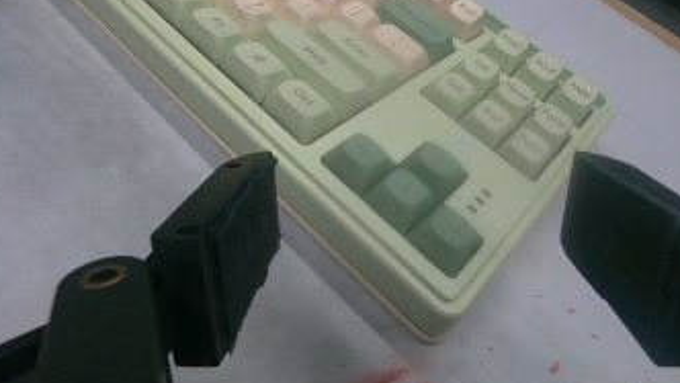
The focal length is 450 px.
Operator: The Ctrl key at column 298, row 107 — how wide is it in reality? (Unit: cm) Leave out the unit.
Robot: 2.1
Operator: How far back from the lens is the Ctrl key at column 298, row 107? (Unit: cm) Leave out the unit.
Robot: 15.2
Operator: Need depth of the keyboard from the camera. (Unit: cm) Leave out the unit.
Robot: 17.2
